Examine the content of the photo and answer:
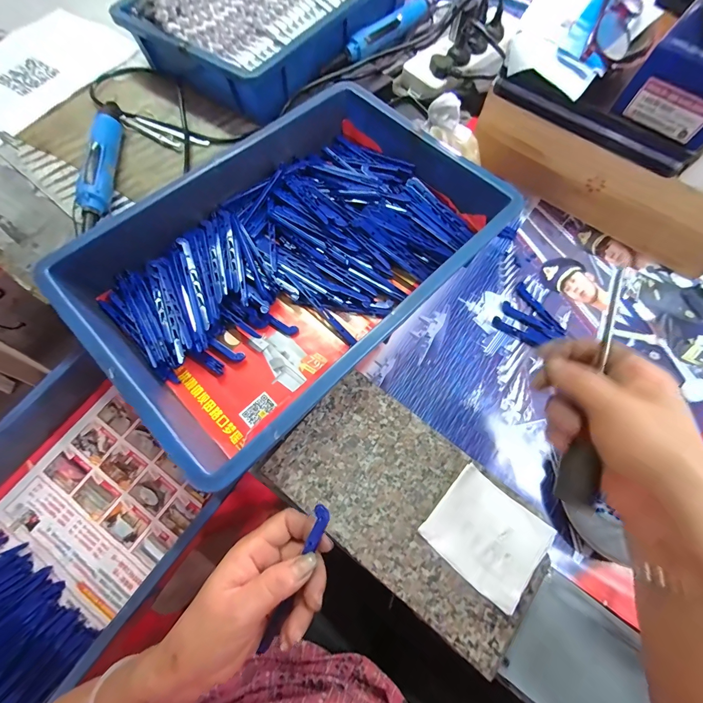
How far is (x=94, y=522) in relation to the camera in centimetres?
45.1

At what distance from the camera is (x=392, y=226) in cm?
40.0

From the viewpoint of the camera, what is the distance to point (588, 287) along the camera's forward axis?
41.3cm

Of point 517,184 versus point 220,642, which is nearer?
point 220,642

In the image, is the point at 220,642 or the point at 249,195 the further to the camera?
the point at 249,195

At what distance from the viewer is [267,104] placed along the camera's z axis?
1.627 feet

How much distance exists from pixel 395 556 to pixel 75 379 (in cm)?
48.3

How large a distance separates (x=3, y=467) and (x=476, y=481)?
0.61 meters

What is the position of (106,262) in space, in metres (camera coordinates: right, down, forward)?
(-0.265, -0.096, 0.357)

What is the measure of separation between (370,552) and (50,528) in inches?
18.20

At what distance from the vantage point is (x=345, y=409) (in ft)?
1.07

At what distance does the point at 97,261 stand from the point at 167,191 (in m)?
0.10

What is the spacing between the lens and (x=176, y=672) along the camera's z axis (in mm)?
212

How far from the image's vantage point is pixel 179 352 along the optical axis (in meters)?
0.34

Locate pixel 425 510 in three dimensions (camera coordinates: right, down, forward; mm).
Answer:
(66, 142, 295)

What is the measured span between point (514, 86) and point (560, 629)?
0.53 metres

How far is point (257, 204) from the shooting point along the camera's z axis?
1.364ft

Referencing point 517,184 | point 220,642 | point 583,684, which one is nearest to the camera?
point 220,642

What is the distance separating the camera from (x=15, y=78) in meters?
0.54

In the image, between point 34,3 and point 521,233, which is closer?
point 521,233

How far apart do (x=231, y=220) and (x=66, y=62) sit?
0.51 meters

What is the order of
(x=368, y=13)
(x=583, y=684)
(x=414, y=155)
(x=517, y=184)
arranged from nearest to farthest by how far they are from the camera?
1. (x=583, y=684)
2. (x=414, y=155)
3. (x=517, y=184)
4. (x=368, y=13)

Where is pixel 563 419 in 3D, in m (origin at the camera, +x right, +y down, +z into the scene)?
(0.146, 0.047, 0.227)
